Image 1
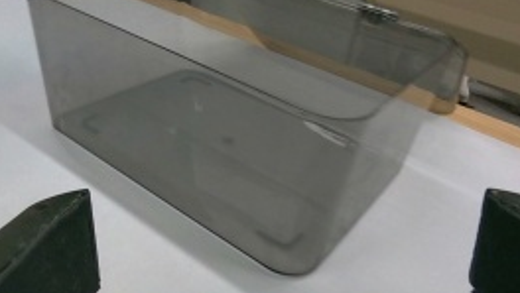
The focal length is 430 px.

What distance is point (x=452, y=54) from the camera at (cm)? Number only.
27.0
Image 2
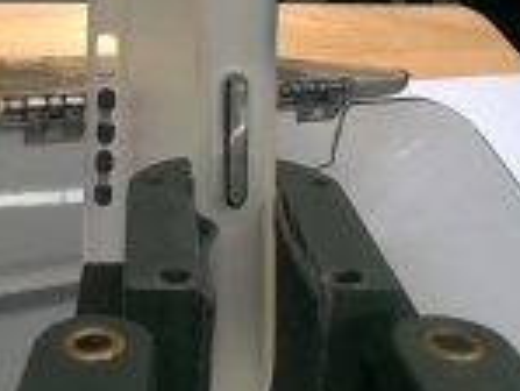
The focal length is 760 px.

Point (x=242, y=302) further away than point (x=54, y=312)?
no
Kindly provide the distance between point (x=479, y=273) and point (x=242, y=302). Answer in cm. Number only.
23.3
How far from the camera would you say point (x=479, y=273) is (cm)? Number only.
31.0
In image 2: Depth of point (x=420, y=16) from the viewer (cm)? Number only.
60.3
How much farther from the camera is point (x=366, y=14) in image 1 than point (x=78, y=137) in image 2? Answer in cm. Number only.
8.9
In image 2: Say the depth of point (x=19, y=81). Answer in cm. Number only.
36.7
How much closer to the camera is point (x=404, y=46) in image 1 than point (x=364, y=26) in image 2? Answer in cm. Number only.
25.2
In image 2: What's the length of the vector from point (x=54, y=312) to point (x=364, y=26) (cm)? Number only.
35.5
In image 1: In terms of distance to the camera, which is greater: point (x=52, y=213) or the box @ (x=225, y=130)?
box @ (x=225, y=130)
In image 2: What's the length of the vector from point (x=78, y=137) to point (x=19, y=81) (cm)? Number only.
16.0
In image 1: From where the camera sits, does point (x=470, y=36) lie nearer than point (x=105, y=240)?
no
